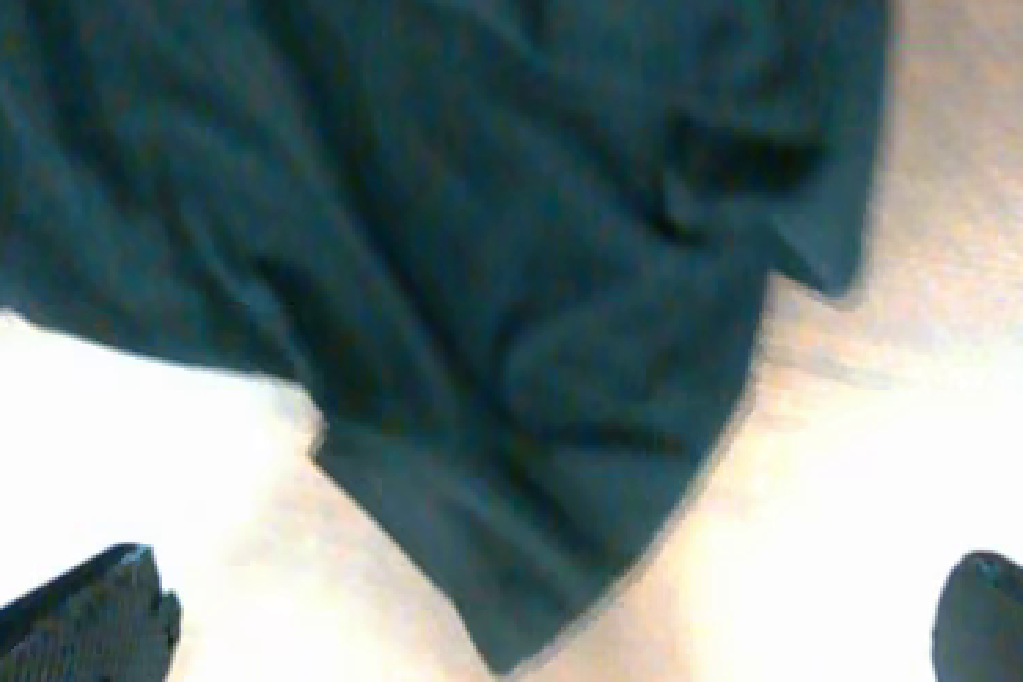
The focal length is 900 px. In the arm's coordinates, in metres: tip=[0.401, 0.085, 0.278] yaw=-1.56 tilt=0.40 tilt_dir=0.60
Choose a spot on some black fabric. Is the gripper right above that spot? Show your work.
Black fabric: pixel (358, 67)
Where the gripper would land: (709, 284)
Error right in the picture ≈ -0.157 m
Error up in the picture ≈ 0.092 m
Picture right, in the arm's axes = (cos(yaw), sin(yaw)) = (cos(-1.56), sin(-1.56)) = (0.011, -1.000)
Picture up, in the arm's axes = (-sin(yaw), cos(yaw)) = (1.000, 0.011)
Move = error right × picture right + error up × picture up = -0.157 × (0.011, -1.000) + 0.092 × (1.000, 0.011) = (0.090, 0.158) m
Target = tip + move = (0.401, 0.085) + (0.090, 0.158) = (0.491, 0.243) m
Distance to move = √(0.090² + 0.158²) = 0.182 m
Lined up (within 0.02 m)? 0.182 ≥ 0.02, so no
